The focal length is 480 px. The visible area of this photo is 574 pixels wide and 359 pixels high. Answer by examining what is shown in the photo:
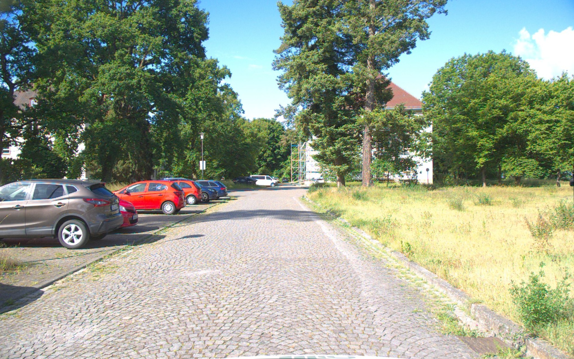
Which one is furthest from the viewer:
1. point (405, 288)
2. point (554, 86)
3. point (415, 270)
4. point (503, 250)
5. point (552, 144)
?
point (554, 86)

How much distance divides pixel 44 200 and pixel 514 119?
44612mm

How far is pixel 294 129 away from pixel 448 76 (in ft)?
100

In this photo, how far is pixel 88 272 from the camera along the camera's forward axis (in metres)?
8.69

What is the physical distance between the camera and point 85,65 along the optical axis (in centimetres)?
4318

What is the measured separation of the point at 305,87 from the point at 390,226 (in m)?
29.1

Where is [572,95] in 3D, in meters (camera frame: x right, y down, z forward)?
(24.78, -6.84, 42.62)

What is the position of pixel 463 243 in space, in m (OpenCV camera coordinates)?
(3.76, 1.40, 10.57)

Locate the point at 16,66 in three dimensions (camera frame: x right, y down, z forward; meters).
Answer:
(-23.92, -9.13, 42.02)

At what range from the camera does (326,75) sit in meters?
43.4

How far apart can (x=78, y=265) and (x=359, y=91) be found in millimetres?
40279

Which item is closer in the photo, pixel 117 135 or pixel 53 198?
pixel 53 198

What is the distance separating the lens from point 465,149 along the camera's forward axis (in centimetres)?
5140

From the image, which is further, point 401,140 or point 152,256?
point 401,140

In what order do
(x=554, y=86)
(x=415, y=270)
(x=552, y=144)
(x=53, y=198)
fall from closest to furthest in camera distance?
(x=415, y=270), (x=53, y=198), (x=552, y=144), (x=554, y=86)

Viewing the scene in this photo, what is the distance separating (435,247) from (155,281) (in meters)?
5.58

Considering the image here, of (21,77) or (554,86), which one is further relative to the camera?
(554,86)

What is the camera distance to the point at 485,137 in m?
48.8

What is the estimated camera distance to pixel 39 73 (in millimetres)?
39285

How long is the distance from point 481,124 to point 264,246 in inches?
1731

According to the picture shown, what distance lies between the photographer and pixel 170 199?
71.4 ft

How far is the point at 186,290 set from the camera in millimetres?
6830

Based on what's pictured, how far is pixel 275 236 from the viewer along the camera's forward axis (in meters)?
12.9
